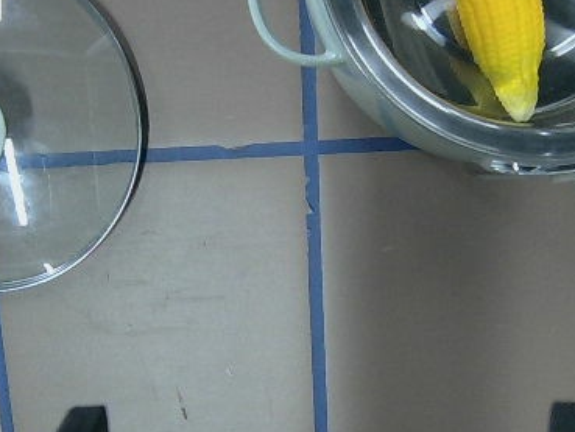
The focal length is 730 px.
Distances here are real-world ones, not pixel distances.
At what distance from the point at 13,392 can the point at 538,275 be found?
392mm

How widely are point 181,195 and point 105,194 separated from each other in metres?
0.054

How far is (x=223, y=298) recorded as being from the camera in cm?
52.1

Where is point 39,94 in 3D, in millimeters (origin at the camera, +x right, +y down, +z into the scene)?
(-171, -84, 504)

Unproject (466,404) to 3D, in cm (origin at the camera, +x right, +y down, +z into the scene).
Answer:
(13.0, 13.6, 52.4)

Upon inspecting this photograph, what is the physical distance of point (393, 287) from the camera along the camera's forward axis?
20.25 inches

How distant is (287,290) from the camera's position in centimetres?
51.8

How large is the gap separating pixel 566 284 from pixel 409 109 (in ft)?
0.729

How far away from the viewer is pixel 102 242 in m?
0.518

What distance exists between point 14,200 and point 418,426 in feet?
1.093

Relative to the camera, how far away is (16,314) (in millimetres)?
529

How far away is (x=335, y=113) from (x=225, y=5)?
0.337ft

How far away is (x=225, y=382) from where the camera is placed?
1.737ft

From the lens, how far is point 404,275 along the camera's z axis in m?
0.513

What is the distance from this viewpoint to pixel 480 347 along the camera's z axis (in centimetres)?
51.8

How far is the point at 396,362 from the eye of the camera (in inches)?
20.55

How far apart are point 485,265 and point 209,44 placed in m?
0.243

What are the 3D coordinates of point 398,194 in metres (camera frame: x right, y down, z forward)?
(0.076, -0.015, 0.505)
